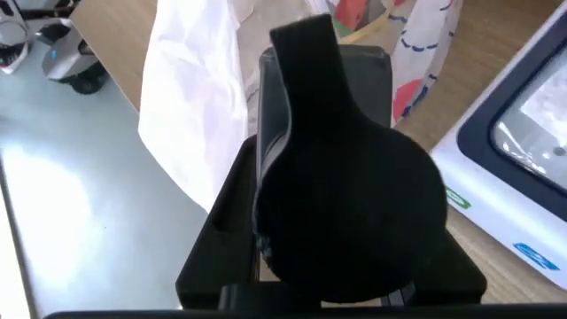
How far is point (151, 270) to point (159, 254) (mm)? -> About 69 mm.
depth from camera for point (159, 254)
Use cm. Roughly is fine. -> About 118 cm.
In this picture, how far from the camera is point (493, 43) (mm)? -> About 199 mm.
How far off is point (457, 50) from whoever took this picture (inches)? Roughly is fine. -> About 8 in.
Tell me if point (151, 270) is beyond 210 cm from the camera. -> No.
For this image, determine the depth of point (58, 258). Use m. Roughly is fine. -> About 1.38 m.
